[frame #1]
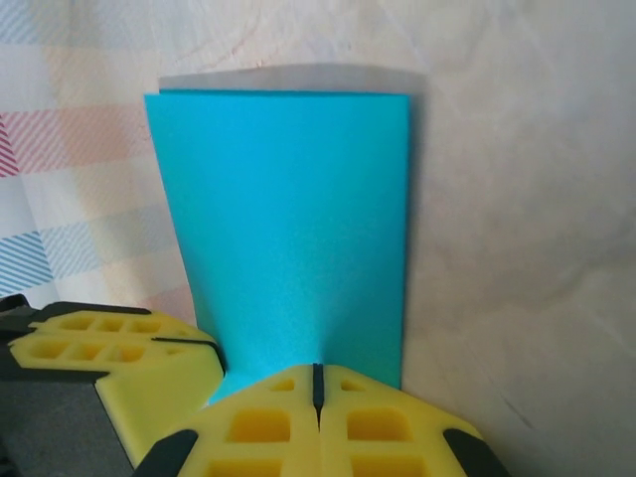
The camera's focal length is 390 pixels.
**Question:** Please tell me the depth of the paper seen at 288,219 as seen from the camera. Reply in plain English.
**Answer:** It's 8.7cm away.

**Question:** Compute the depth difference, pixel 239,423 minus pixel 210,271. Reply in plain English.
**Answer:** Approximately -5.8cm.

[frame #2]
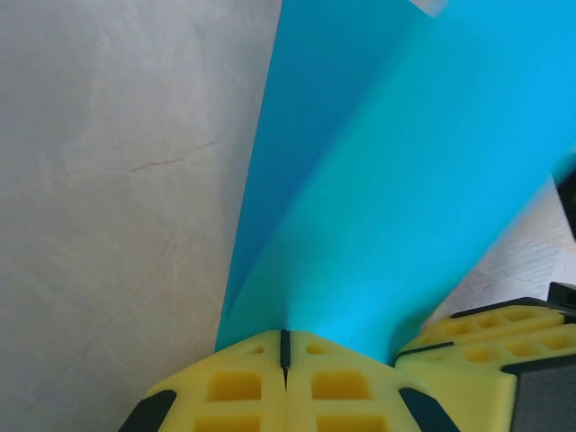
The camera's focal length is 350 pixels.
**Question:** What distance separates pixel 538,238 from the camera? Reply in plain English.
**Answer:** That's 21.5cm.

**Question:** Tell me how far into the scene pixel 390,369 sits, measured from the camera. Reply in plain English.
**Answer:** Looks like 6.9cm.

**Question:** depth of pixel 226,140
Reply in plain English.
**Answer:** Estimated at 6.7cm.

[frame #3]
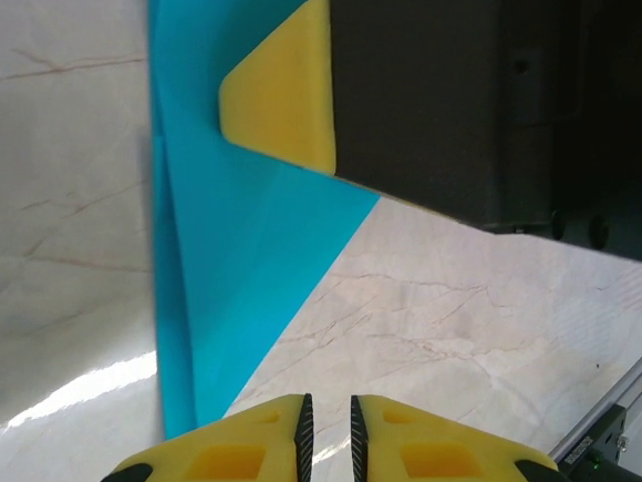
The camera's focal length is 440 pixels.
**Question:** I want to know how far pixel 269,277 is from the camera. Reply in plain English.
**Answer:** I'd estimate 13.4cm.

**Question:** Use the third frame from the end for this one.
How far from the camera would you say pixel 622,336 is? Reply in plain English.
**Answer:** 4.6cm or so.

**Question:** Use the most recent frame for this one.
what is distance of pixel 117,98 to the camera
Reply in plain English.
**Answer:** Its depth is about 10.0cm.

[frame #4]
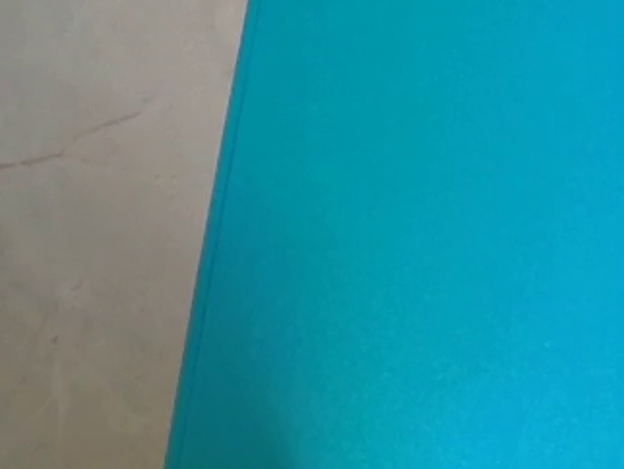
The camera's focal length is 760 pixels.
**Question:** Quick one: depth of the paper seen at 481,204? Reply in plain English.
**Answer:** Looks like 9.9cm.

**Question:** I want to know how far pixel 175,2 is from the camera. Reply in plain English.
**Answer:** 6.8cm or so.

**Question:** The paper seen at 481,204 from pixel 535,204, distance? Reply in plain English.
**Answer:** 1.1cm or so.

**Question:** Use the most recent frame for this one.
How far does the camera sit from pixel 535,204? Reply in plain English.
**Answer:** Its depth is about 10.5cm.

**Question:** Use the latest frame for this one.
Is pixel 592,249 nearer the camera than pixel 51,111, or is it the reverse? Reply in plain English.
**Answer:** That would be pixel 51,111.

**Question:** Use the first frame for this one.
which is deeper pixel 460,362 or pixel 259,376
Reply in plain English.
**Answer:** Pixel 259,376 sits farther back.

